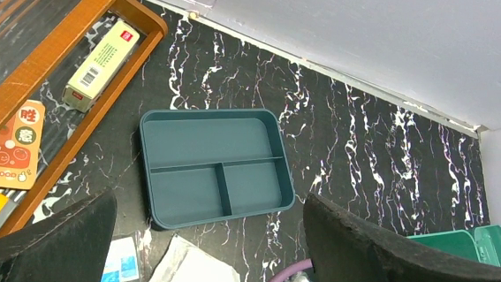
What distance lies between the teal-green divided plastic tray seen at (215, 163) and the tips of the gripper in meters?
0.324
